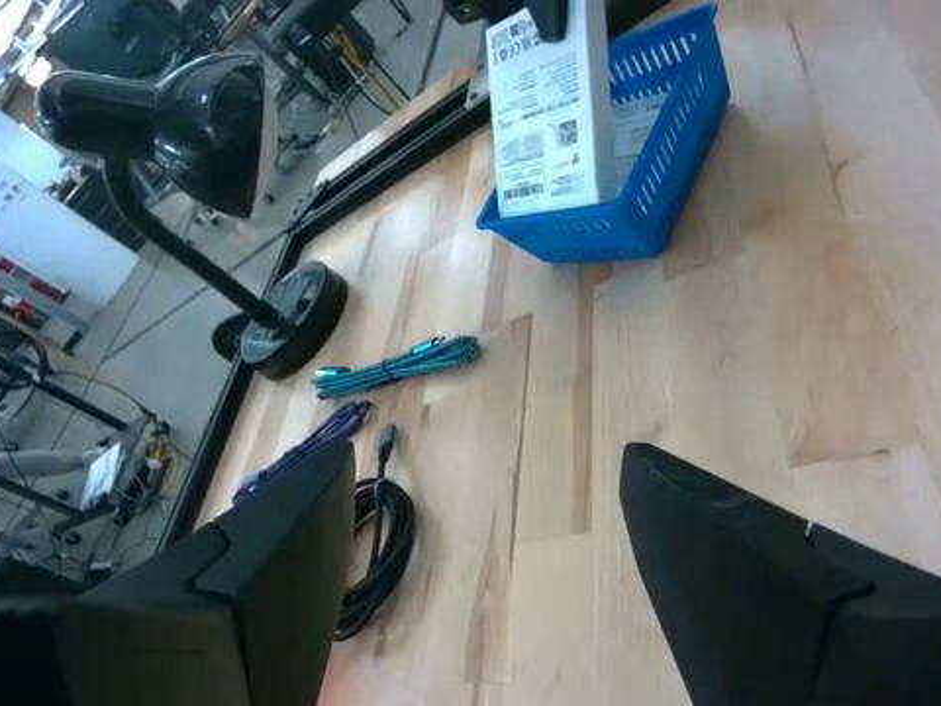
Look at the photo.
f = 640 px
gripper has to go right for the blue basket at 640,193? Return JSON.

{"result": true}

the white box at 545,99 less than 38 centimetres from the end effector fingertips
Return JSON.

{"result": true}

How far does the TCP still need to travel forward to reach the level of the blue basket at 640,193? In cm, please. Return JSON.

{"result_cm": 24.2}

